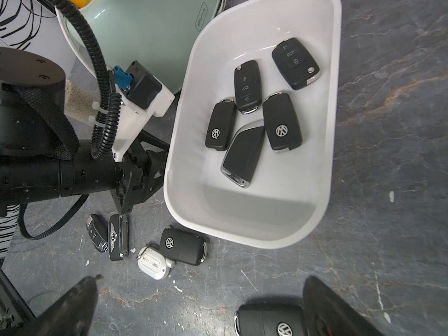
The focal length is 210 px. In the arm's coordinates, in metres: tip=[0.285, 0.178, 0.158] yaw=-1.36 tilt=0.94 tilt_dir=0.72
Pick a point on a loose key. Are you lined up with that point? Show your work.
Loose key: pixel (267, 328)
Going straight down, the gripper lands at: (284, 257)
Error right in the picture ~ -0.017 m
Error up in the picture ~ -0.057 m
Picture right, in the arm's axes = (cos(yaw), sin(yaw)) = (cos(-1.36), sin(-1.36)) = (0.209, -0.978)
Picture up, in the arm's axes = (-sin(yaw), cos(yaw)) = (0.978, 0.209)
Move = error right * picture right + error up * picture up = -0.017 * (0.209, -0.978) + (-0.057) * (0.978, 0.209) = (-0.059, 0.005) m
New position = tip + move = (0.285, 0.178) + (-0.059, 0.005) = (0.226, 0.183) m
Distance to move = sqrt((-0.059)**2 + 0.005**2) = 0.059 m
Lined up (within 0.02 m)? 0.059 >= 0.02, so no
